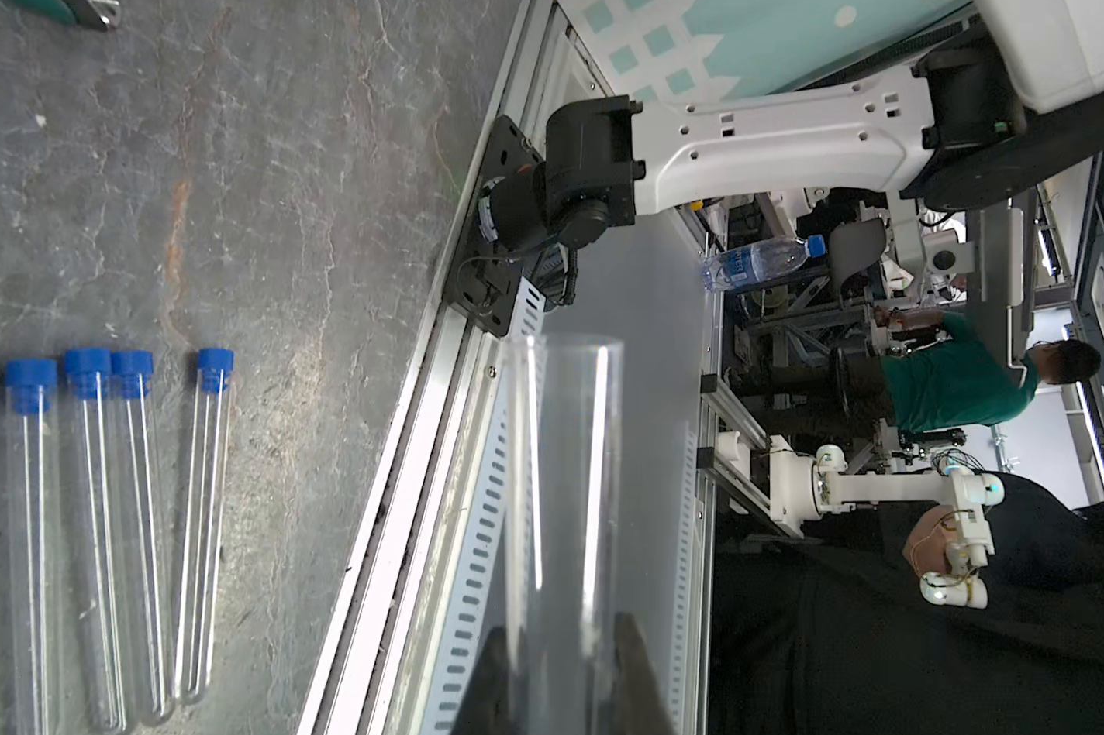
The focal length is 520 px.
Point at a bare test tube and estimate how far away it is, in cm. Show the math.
Position in the image: (143, 499)
Edge pixels: (136, 351), (153, 724)
Size in the image = sqrt((153 - 136)^2 + (724 - 351)^2) = 373 px
Actual size ≈ 16.2 cm
Distance = focal length * actual size / size in the image = 520 * 16.2 / 373 = 22.6 cm
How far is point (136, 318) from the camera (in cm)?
25.3
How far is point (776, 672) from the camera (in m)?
0.760
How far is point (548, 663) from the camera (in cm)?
7.1
